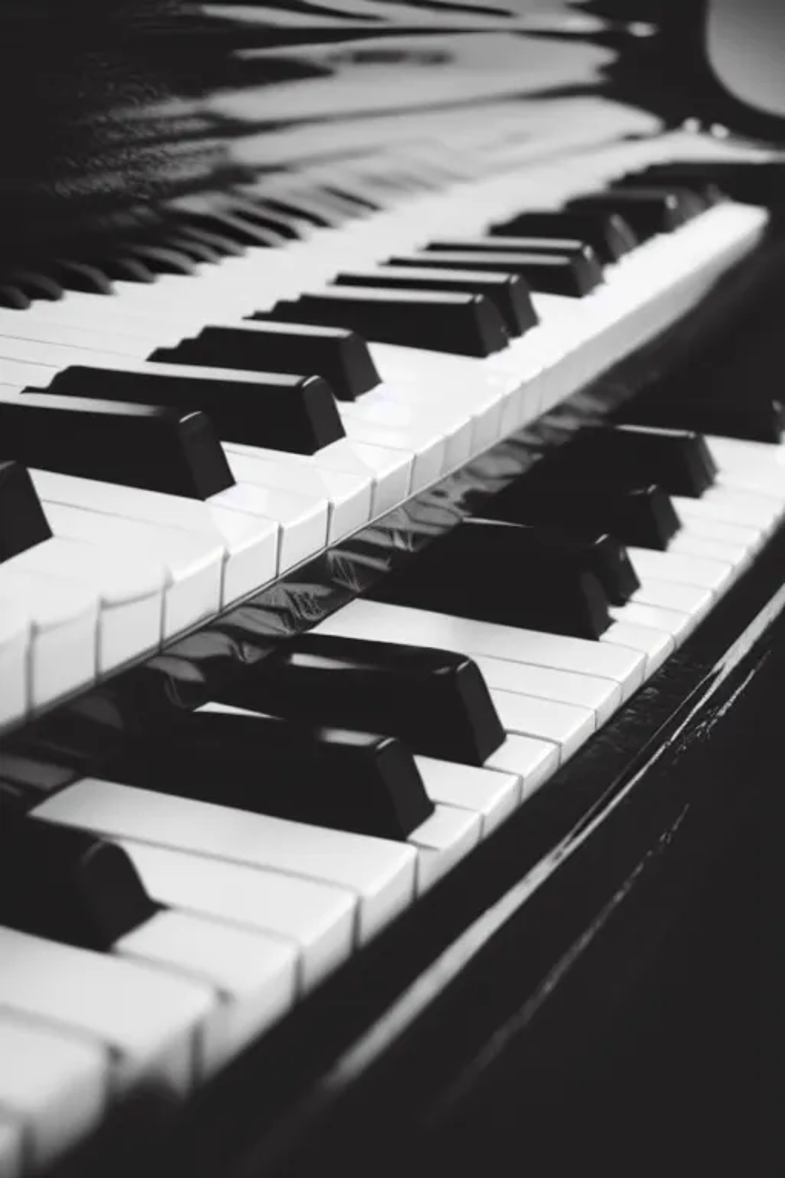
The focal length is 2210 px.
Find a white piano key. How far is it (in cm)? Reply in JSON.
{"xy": [246, 842], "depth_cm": 59.0}
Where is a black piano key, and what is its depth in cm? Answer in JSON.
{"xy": [282, 770], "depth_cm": 61.2}
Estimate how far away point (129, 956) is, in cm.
53.5
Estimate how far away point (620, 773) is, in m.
0.69
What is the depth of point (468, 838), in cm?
61.7
